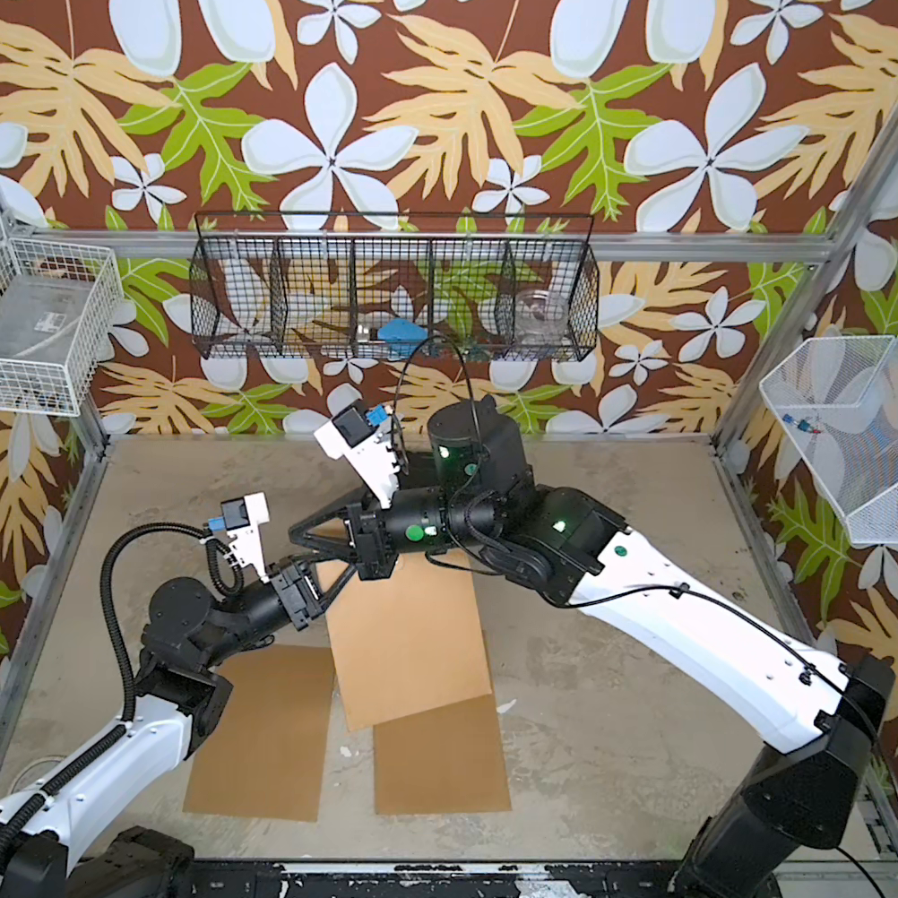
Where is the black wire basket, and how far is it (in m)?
(309, 288), 1.018 m
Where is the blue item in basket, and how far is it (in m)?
(406, 338), 0.955 m
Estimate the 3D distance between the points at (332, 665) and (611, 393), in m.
0.782
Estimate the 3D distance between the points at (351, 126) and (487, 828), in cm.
89.9
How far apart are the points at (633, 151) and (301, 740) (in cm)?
90.5
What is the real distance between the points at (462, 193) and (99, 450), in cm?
80.6
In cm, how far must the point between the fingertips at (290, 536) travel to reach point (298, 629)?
9.7
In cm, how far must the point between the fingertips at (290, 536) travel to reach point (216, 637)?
12.0
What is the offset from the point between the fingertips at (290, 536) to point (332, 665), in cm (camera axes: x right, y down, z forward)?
3.3, 14.3, 8.4
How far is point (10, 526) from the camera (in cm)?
98.9
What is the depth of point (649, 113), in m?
0.830
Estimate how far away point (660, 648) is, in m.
0.482
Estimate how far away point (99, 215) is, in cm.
93.9
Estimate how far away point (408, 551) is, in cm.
57.4
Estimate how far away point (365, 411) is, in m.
0.562
